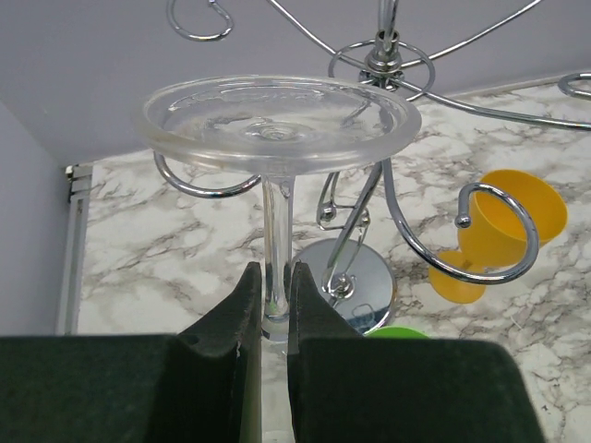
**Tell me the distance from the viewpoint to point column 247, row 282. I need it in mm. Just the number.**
120

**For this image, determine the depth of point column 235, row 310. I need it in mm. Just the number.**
95

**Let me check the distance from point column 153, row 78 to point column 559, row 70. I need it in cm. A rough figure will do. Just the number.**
74

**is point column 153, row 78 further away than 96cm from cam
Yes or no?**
No

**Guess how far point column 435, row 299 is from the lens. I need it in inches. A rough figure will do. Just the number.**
18

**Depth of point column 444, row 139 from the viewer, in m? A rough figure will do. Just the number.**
0.61

